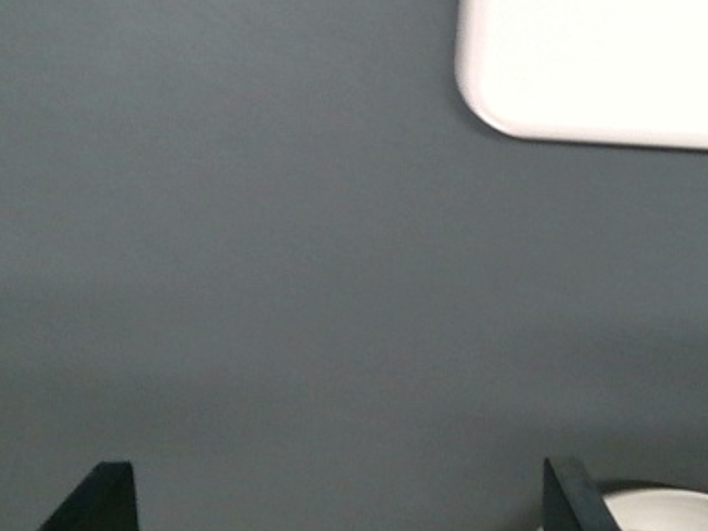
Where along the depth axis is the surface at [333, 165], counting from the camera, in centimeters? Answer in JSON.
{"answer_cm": 41.8}
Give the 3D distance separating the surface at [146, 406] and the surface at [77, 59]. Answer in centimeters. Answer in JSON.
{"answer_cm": 22.1}
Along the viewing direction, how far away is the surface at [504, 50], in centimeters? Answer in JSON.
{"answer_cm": 38.7}
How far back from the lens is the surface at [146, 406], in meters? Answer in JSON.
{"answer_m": 0.465}
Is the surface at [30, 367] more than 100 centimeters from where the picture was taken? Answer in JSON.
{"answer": false}
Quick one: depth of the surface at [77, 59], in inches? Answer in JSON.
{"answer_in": 17.0}
